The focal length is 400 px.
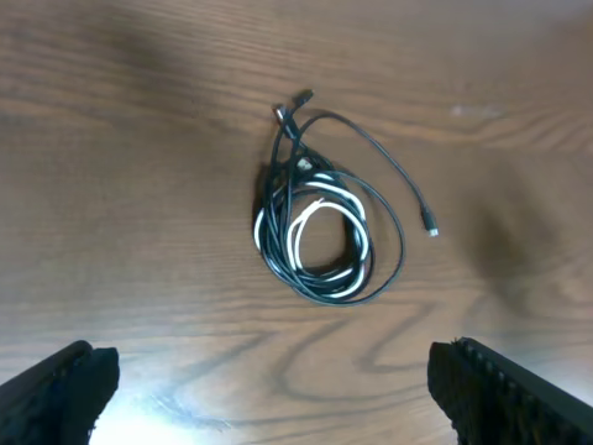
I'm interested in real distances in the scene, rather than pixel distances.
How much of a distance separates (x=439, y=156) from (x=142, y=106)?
1.084 ft

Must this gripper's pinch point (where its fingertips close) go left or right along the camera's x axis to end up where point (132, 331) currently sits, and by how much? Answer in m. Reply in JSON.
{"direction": "left", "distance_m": 0.121}

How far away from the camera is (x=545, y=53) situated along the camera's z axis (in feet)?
1.987

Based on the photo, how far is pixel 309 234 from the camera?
15.20 inches

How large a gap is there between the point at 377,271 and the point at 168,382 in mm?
225

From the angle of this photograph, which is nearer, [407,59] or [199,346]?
[199,346]

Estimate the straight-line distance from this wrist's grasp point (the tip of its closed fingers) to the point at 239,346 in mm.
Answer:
259

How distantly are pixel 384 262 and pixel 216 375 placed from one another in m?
0.202

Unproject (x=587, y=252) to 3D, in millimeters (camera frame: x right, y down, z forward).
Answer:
(409, 43, 584)

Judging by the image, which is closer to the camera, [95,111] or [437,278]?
[95,111]

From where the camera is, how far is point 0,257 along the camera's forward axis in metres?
0.270

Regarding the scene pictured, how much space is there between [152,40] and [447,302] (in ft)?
1.308

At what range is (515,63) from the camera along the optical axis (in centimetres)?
57.0

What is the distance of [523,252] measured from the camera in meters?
0.522

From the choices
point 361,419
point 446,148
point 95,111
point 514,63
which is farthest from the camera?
point 514,63

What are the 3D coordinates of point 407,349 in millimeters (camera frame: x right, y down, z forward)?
(113, 131, 419)

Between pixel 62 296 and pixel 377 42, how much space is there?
408 mm

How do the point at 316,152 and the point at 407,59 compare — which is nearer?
the point at 316,152

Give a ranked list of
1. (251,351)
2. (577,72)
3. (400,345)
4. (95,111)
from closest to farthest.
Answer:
(95,111) < (251,351) < (400,345) < (577,72)

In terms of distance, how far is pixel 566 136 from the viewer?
1.969ft

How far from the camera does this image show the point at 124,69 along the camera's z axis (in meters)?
0.327

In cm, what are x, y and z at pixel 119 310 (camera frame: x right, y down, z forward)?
(-13.7, 6.8, 30.1)

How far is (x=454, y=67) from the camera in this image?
511 mm

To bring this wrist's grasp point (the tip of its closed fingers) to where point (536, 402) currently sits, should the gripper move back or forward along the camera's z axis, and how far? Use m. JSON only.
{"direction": "back", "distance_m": 0.030}

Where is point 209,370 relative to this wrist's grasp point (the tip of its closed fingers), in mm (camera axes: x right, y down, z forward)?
(-66, 88, 231)

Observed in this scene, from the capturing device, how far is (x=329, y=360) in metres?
0.377

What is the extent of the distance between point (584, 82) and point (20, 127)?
0.760 meters
